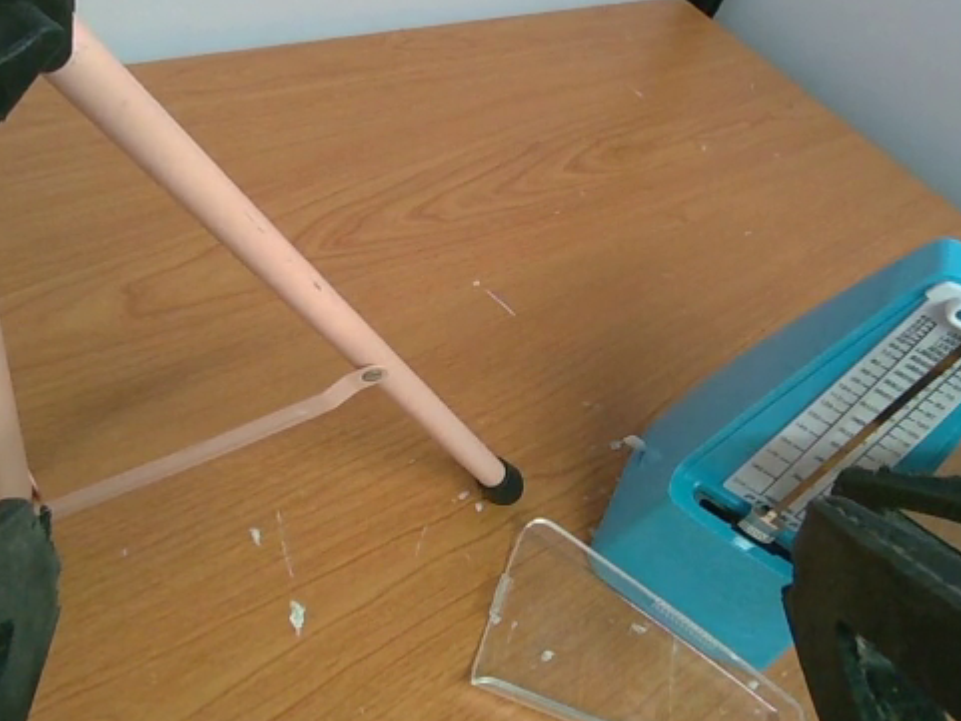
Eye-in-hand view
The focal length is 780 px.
to get centred horizontally in the frame, the leg at (98, 84) needs to go right.
Gripper direction (vertical, image) to get closer to the leg at (98, 84): up.
